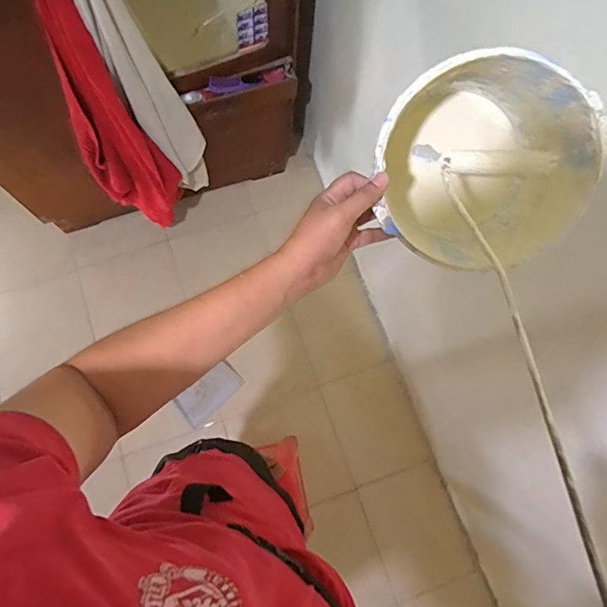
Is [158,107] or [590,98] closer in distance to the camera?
[590,98]

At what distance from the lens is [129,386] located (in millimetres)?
414

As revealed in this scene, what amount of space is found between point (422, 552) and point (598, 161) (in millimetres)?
1664

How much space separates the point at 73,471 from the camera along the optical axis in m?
0.280

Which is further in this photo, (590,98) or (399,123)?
(399,123)

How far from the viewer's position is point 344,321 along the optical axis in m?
1.879

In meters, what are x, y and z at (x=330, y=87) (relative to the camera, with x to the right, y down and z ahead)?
(0.095, -0.775, 1.663)

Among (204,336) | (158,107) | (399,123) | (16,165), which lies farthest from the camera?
(16,165)

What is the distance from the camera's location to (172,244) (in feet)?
6.619

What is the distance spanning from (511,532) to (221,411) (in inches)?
42.24

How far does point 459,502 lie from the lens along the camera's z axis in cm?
170.9

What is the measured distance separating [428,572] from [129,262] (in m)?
1.676

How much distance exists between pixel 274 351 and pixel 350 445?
0.461 meters

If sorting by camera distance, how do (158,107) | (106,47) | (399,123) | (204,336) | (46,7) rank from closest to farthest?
(204,336)
(399,123)
(46,7)
(106,47)
(158,107)

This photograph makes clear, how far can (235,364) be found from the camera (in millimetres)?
1865

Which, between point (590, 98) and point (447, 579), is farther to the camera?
point (447, 579)

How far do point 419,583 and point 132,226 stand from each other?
1.777 metres

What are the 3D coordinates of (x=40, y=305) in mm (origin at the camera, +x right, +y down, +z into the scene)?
(-1143, 9, 1985)

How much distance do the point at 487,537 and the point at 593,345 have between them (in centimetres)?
117.9

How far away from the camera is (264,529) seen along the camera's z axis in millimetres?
471

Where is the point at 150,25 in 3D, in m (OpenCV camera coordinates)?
(-0.540, -0.979, 1.598)

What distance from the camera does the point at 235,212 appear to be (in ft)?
6.795

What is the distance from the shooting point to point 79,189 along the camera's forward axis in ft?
5.815
